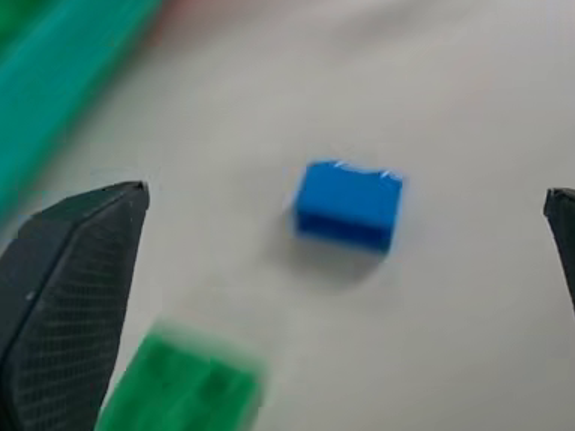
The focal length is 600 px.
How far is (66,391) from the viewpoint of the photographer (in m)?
0.071

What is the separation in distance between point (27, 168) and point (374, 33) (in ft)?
0.498

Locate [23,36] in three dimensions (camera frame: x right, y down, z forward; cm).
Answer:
(-9.0, -6.1, 20.0)

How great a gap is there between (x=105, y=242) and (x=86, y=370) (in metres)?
0.018

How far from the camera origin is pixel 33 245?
0.072 metres

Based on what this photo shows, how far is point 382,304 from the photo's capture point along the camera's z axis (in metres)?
0.176

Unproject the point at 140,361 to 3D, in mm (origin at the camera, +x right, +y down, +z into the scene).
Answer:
(-39, 38, 160)

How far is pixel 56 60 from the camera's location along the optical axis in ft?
0.675

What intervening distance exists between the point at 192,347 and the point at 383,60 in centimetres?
14.5

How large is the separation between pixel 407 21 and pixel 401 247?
0.399ft

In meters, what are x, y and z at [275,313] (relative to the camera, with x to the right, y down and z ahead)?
(-0.003, 0.028, 0.177)

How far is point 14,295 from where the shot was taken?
6.5 cm

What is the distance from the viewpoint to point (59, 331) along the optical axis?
0.069 metres

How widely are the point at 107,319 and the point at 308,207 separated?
11.4 centimetres

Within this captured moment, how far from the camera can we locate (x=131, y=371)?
0.159m

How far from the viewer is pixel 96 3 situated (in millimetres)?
224

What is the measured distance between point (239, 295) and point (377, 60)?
0.395ft

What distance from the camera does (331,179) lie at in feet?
0.649
